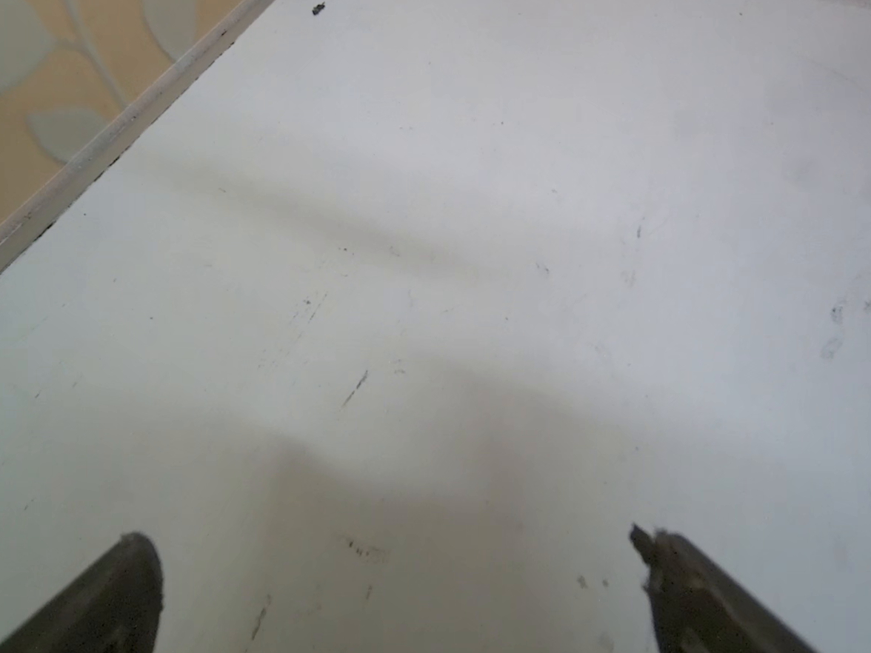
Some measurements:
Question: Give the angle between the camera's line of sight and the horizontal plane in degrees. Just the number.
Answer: 60

